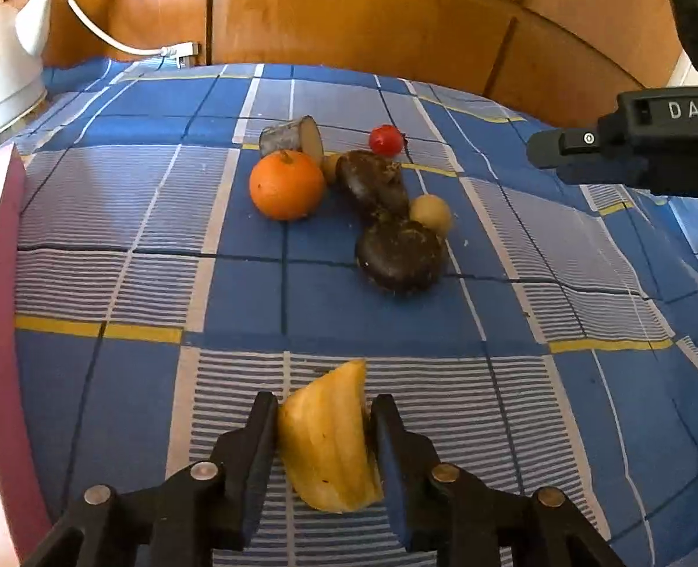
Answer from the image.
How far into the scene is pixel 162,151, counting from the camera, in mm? 212 millimetres.
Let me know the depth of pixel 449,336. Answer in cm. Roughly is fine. 16 centimetres.
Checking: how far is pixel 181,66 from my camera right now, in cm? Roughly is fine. 34 centimetres.
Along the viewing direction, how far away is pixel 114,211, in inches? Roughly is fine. 7 inches.
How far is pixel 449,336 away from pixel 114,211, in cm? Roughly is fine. 19 centimetres.
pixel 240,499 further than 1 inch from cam Yep.
